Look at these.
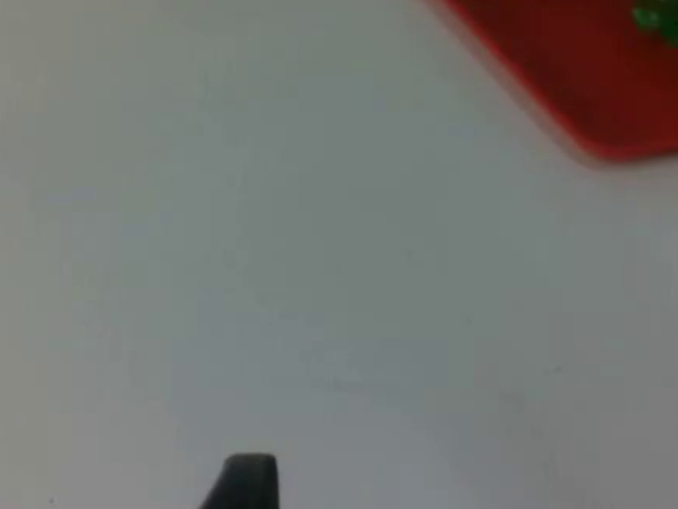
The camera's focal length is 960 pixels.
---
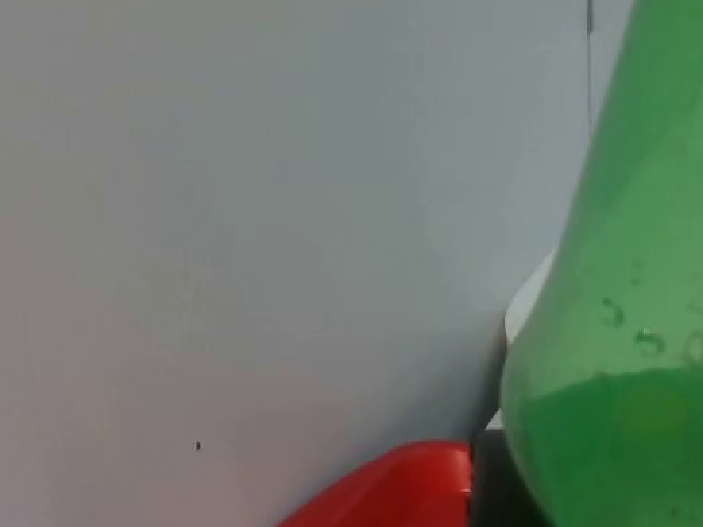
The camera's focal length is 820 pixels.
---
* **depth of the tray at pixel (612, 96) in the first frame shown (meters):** 0.57
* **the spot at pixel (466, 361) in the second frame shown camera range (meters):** 0.37
